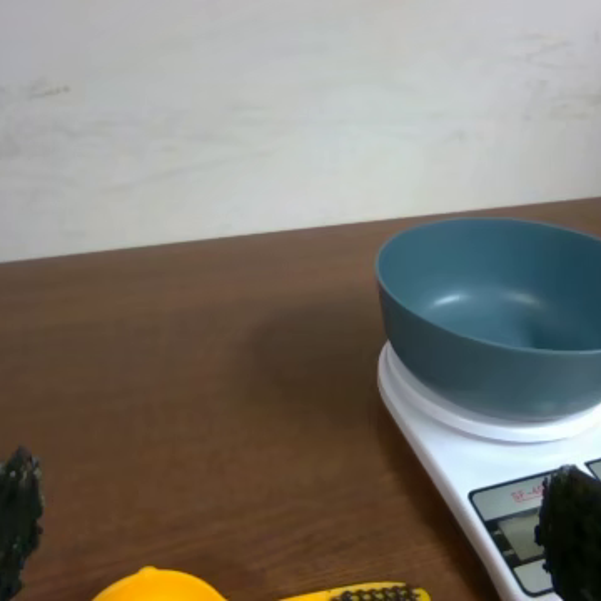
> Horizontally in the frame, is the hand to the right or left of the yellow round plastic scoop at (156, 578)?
Right.
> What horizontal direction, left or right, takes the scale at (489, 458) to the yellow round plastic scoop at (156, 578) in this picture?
Left.
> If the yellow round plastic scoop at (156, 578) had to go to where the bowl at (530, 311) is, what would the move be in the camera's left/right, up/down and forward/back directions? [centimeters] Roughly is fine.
Right by 23 centimetres, up by 11 centimetres, forward by 16 centimetres.
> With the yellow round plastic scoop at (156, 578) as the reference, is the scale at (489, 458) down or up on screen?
Up.
